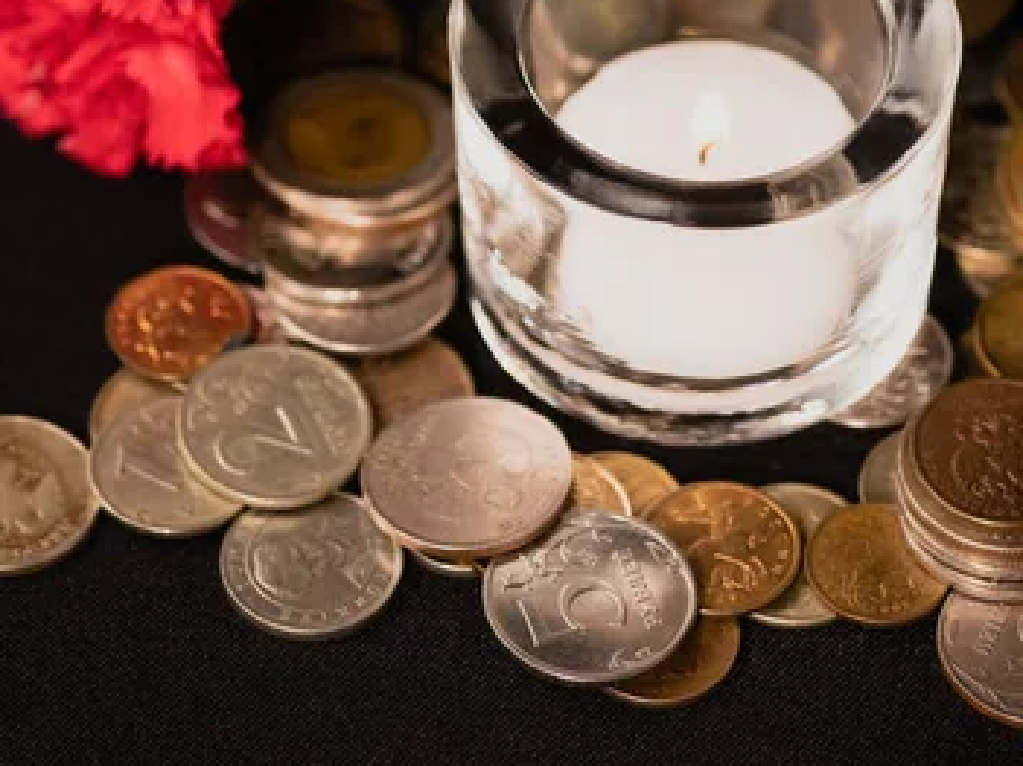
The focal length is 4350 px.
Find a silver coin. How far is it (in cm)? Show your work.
Position in the image: (593, 598)
Edges: (485, 610), (695, 589)
Size in pixels = √((695 - 485)² + (610 - 589)²) = 211 px
Real size ≈ 2.5 cm
Depth = focal length × real size / size in pixels = 4350 × 2.5 / 211 = 51.5 cm
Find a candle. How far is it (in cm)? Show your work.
Position in the image: (706, 266)
Edges: (700, 39), (712, 377)
Size in pixels = √((712 - 700)² + (377 - 39)²) = 338 px
Real size ≈ 4.0 cm
Depth = focal length × real size / size in pixels = 4350 × 4.0 / 338 = 51.5 cm
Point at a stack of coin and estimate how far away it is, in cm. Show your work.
Position in the image: (357, 211)
Edges: (357, 68), (359, 353)
Size in pixels = √((359 - 357)² + (353 - 68)²) = 285 px
Real size ≈ 3.7 cm
Depth = focal length × real size / size in pixels = 4350 × 3.7 / 285 = 56.5 cm
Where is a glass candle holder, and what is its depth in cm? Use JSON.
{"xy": [700, 141], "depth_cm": 52.7}
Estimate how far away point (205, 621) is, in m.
0.523
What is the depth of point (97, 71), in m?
0.536
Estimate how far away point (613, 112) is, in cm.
53.3
